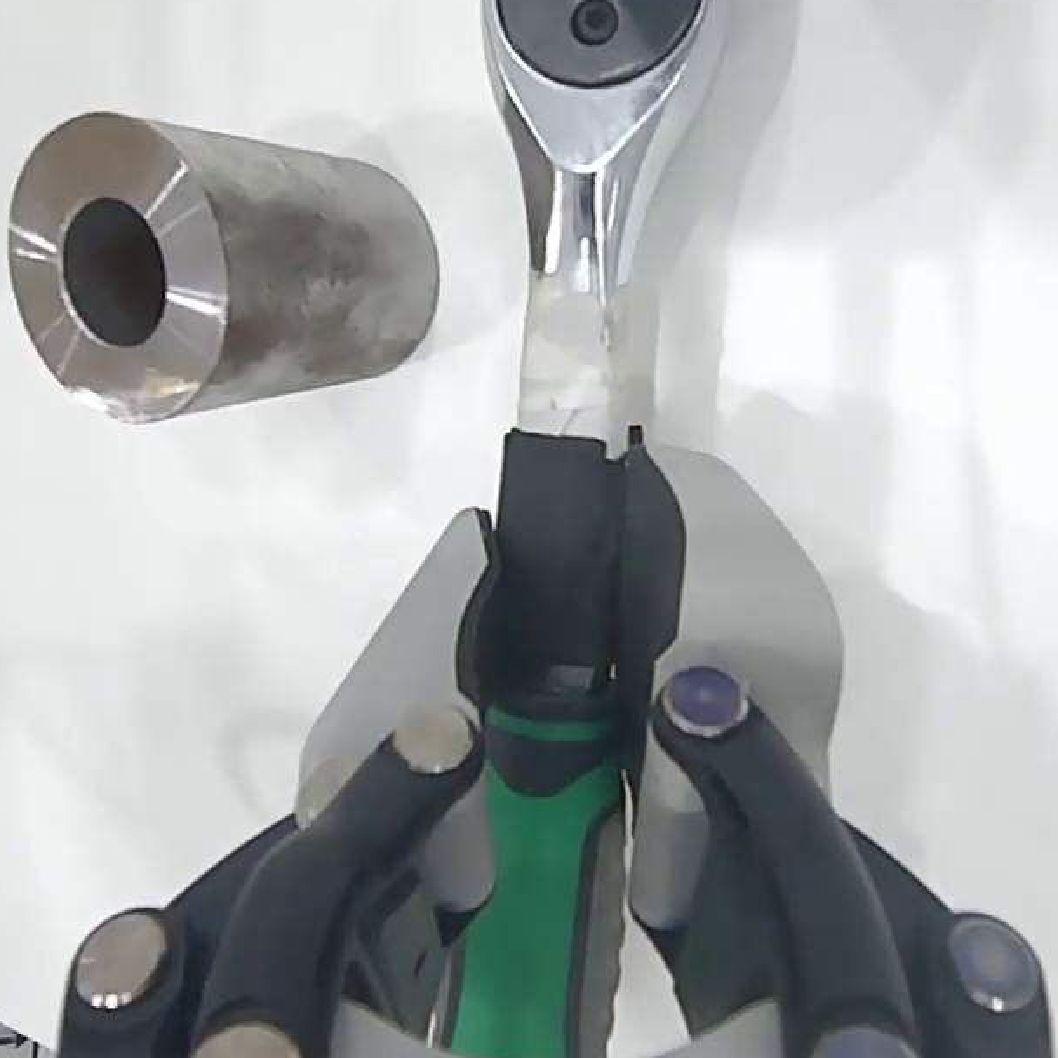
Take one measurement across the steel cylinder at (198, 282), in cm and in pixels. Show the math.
Real size ≈ 6.1 cm
Edge pixels: (7, 247), (428, 325)
Size in the image = √((428 - 7)² + (325 - 247)²) = 428 px
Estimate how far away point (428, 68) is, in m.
0.14
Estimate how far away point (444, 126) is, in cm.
13.9
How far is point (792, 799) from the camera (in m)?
0.08
